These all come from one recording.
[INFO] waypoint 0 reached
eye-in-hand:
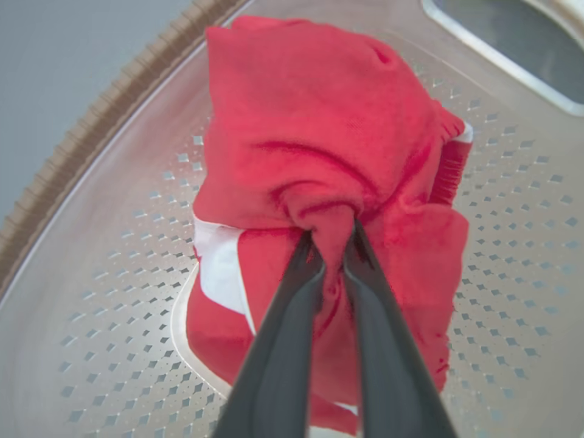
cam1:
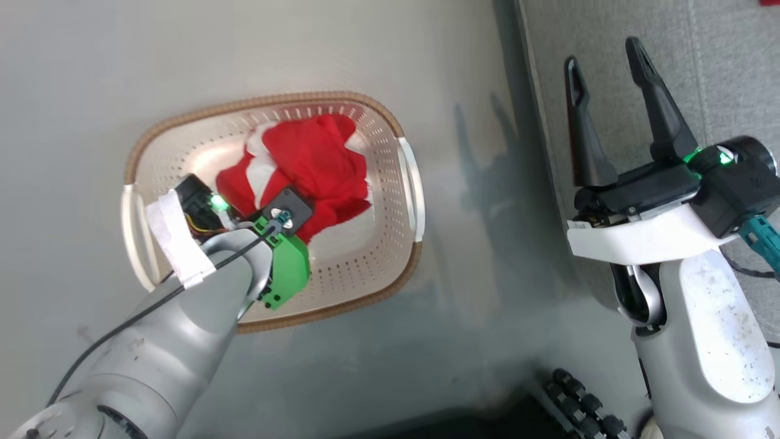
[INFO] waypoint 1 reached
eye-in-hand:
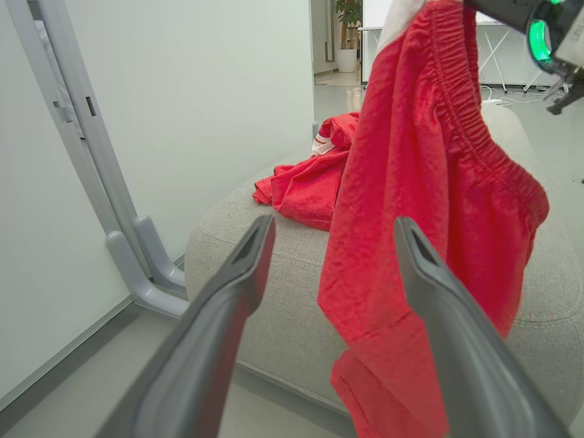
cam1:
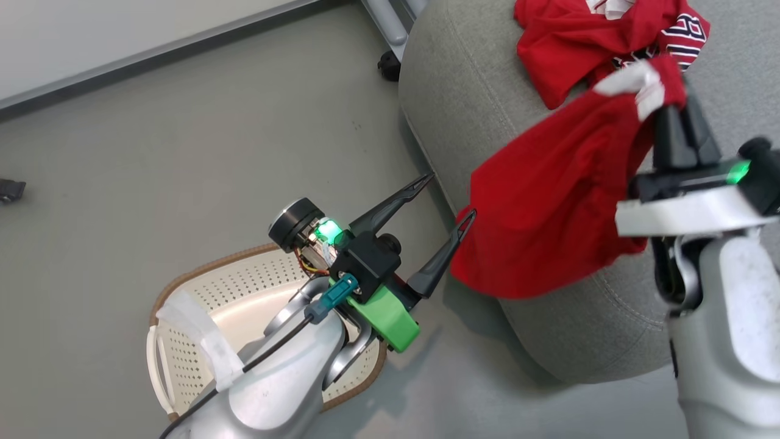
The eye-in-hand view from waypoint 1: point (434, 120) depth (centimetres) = 17
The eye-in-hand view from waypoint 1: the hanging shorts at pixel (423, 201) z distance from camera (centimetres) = 18
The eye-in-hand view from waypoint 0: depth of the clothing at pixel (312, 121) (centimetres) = 9
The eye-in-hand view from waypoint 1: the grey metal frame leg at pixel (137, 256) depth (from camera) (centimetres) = 71
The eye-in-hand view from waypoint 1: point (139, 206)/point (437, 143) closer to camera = point (437, 143)
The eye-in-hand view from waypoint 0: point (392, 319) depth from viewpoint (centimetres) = 6
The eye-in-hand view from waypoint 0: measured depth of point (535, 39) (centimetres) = 27
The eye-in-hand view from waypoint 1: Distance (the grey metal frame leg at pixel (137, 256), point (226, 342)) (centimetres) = 72
